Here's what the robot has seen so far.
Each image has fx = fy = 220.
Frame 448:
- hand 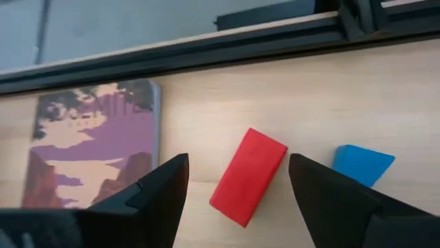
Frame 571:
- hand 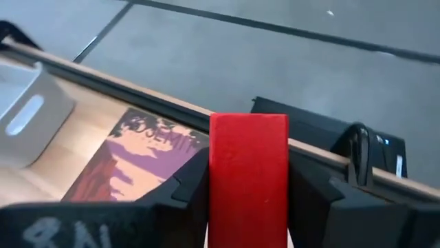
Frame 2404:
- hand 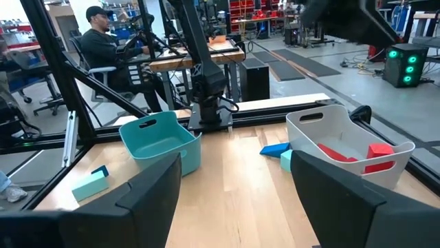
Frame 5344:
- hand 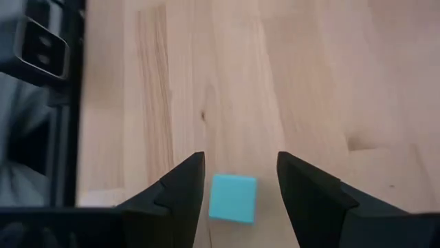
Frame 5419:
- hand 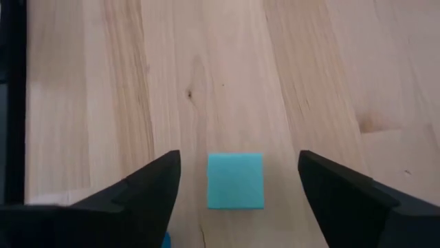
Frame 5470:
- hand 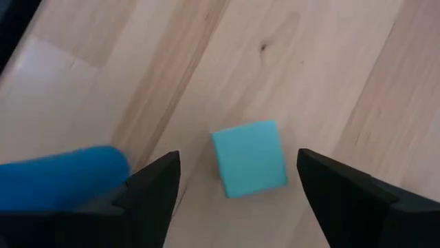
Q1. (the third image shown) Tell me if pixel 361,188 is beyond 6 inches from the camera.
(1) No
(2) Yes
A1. 1

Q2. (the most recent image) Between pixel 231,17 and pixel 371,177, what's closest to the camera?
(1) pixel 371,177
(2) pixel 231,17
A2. 1

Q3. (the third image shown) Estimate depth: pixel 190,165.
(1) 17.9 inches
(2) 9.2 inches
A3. 1

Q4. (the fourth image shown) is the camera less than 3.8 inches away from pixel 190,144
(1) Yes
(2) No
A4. 2

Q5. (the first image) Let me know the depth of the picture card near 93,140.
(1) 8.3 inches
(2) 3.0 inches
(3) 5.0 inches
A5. 1

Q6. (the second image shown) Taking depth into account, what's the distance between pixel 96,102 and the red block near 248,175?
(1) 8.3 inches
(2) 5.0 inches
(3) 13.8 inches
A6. 3

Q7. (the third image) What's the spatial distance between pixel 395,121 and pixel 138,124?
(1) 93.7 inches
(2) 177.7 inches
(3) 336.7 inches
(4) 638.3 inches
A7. 1

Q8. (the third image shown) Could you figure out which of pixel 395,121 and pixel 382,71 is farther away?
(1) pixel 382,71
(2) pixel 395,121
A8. 1

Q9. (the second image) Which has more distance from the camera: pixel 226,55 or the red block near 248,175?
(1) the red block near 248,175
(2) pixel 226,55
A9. 2

